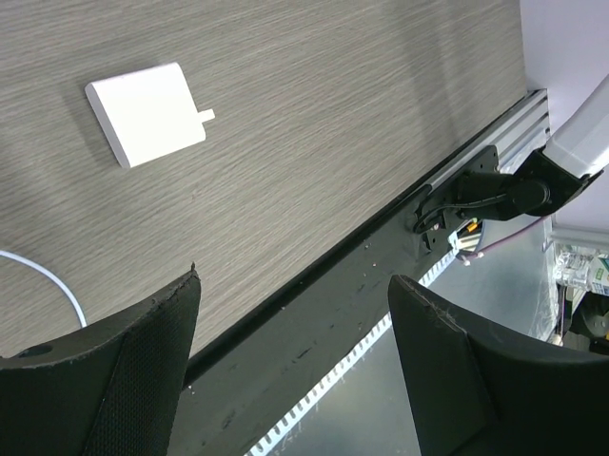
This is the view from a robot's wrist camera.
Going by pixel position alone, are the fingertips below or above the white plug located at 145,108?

The fingertips appear below the white plug located at 145,108 in the 2D image.

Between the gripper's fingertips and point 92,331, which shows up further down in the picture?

In the picture, point 92,331 appears further down.

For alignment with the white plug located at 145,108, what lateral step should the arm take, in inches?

That's 3.8 inches to the left.

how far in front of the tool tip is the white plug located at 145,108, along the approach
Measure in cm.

Roughly 12.7 centimeters.

